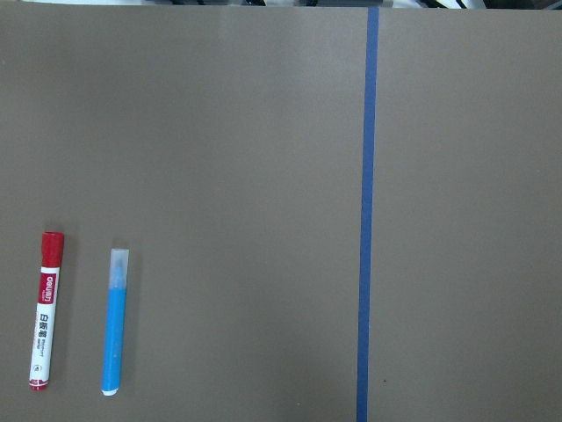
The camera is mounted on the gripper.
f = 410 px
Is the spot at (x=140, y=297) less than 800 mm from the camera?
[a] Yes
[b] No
[a] Yes
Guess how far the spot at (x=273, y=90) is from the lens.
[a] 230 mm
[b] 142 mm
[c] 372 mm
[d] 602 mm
[c] 372 mm
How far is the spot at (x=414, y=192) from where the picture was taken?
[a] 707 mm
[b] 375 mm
[b] 375 mm
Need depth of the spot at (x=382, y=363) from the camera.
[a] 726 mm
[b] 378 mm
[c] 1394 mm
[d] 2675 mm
[b] 378 mm
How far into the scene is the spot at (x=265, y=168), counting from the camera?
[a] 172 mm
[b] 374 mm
[b] 374 mm
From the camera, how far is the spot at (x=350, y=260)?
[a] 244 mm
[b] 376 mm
[b] 376 mm
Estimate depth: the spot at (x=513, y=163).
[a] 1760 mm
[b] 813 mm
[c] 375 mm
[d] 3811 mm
[c] 375 mm
